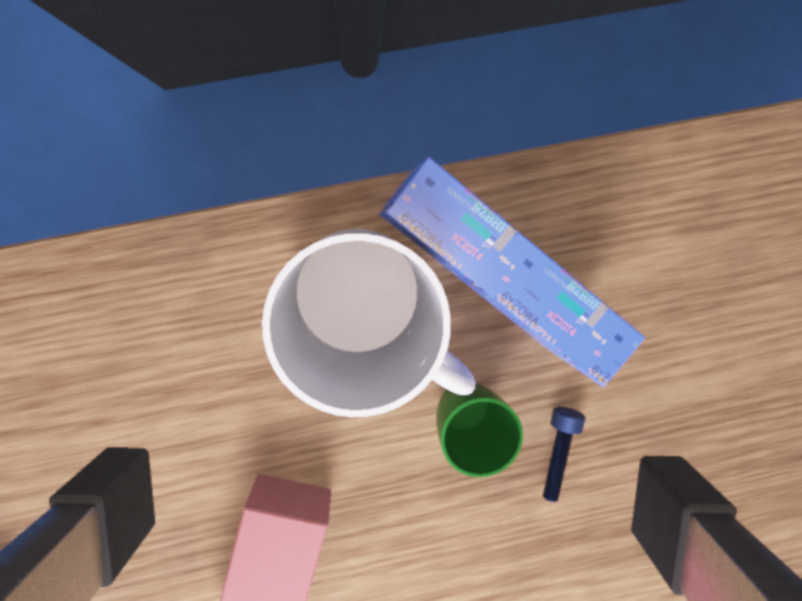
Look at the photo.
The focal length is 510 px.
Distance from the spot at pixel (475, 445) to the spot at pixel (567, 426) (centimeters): 7
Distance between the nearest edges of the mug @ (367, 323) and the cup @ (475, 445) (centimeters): 1
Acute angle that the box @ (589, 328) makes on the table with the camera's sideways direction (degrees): 38
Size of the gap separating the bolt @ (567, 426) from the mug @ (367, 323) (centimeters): 9
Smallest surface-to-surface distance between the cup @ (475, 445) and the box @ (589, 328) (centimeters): 4
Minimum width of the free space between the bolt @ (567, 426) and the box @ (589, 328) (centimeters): 4
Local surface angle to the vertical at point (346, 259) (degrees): 90
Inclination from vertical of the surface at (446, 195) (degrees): 90
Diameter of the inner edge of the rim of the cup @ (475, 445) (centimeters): 5
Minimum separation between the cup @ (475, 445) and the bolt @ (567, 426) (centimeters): 4
